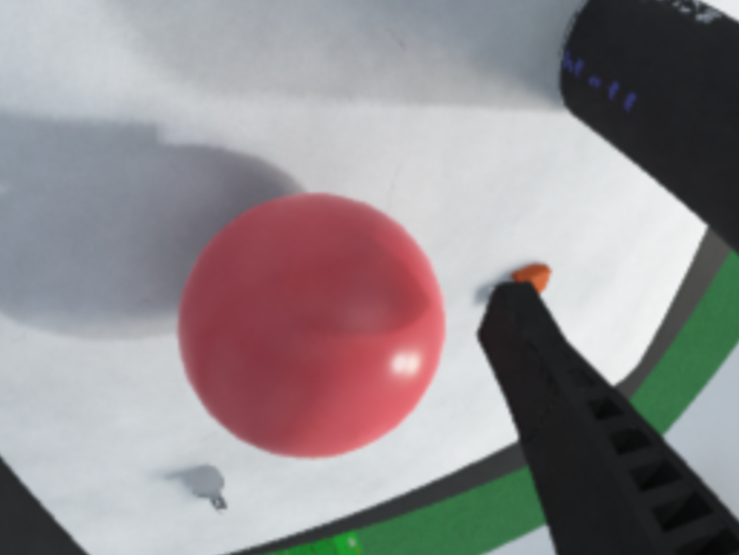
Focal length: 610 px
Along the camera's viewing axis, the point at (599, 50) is 16.1 centimeters out.
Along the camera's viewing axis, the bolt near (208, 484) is 24.5 centimeters out.
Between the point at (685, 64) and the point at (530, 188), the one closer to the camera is the point at (685, 64).
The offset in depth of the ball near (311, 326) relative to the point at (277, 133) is -2.9 centimeters.
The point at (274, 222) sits 13.3 centimeters from the camera.
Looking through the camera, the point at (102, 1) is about 10.6 centimeters away.
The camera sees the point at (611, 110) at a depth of 16.5 centimeters.
